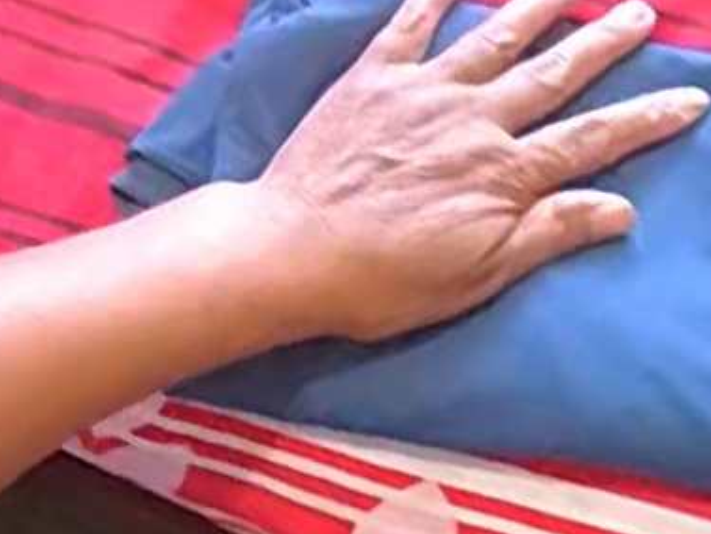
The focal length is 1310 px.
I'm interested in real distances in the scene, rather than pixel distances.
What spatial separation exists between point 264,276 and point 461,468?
107 mm

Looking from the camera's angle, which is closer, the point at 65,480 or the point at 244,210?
the point at 244,210

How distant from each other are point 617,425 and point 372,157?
0.400 ft

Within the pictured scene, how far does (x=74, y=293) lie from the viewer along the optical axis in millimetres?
375

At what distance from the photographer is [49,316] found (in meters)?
0.366

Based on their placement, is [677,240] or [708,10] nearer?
[677,240]

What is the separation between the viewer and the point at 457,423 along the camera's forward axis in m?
0.452

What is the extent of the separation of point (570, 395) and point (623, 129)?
98 mm

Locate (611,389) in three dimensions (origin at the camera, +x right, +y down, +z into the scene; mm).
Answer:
(86, 41, 445)

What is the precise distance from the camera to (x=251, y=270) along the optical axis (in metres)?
0.402

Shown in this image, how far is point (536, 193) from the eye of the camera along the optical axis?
454mm

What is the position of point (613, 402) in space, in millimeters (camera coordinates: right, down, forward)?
(86, 45, 445)

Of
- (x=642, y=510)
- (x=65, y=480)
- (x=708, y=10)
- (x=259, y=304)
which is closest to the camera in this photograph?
(x=259, y=304)

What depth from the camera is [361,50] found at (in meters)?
0.474

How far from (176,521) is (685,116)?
537 millimetres

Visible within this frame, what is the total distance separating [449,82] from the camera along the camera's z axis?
1.520 feet

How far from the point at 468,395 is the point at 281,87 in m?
0.127

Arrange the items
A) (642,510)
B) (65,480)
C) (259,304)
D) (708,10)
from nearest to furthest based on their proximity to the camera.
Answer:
1. (259,304)
2. (642,510)
3. (708,10)
4. (65,480)

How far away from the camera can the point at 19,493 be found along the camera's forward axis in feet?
2.893

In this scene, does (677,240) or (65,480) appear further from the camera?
(65,480)

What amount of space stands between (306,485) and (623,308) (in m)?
0.127

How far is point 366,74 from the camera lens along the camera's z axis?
18.36 inches

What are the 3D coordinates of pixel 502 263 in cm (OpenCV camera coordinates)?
(5.0, -0.1, 44.8)
